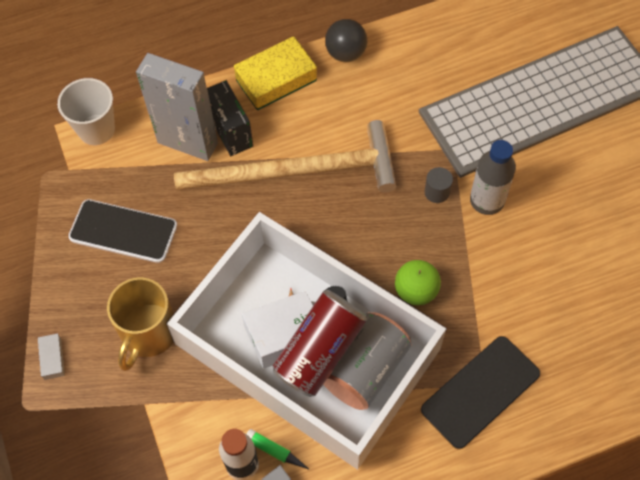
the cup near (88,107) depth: 1.49 meters
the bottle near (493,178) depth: 1.33 meters
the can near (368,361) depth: 1.24 meters
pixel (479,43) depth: 1.56 meters
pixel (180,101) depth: 1.34 meters
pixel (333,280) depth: 1.35 meters
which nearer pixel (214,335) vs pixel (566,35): pixel (214,335)
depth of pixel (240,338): 1.34 meters
